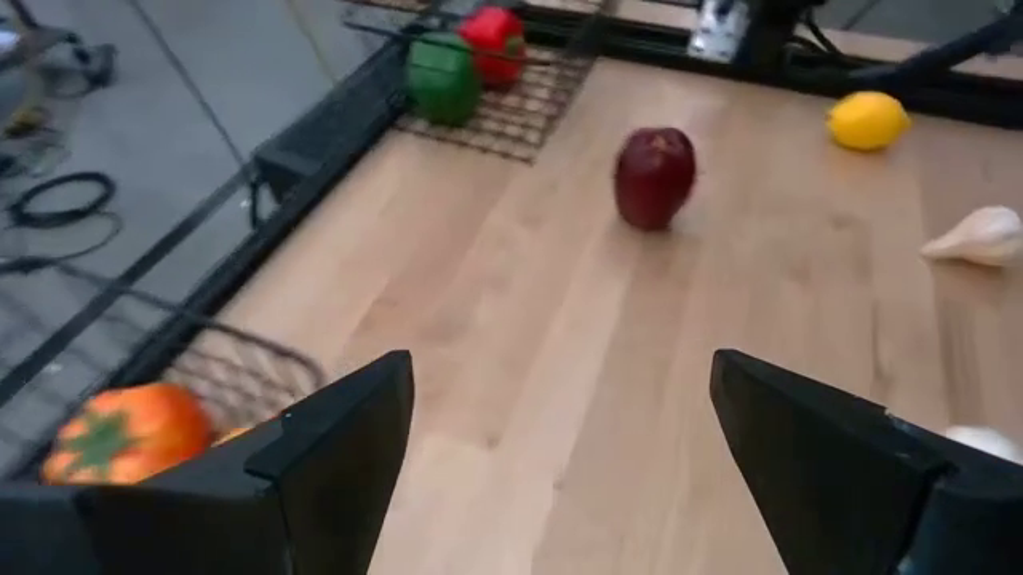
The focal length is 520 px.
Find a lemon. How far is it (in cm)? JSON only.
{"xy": [867, 118], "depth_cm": 51.1}
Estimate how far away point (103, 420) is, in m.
0.292
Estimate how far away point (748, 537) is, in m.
0.307
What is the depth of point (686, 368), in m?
0.380
